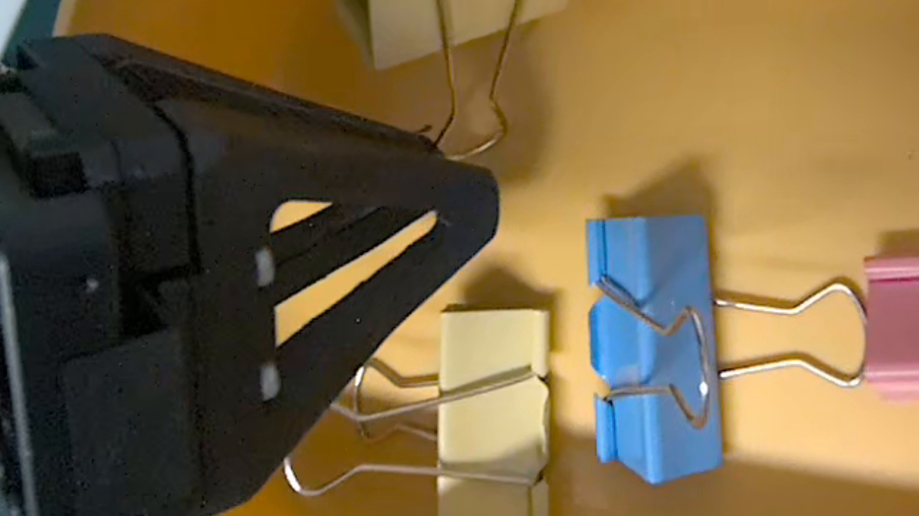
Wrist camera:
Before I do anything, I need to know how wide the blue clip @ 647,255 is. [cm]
2.8 cm
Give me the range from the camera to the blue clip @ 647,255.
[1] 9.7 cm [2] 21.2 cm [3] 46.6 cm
[2]
